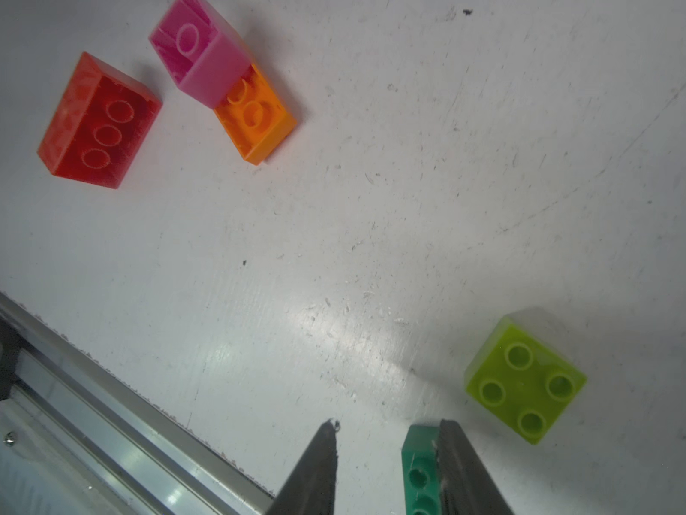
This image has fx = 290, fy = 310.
1. I'd like the distance from the camera to pixel 453,229. Roughly is fine.
It's about 12 centimeters away.
2. Guess how far pixel 49,325 is from the lens. Roughly is fine.
It's about 23 centimeters away.
3. Pixel 615,452 is how far from the camera? Roughly is fine.
10 centimeters.
4. Which object has the greater depth, pixel 404,344 or pixel 140,255?
The farther one is pixel 140,255.
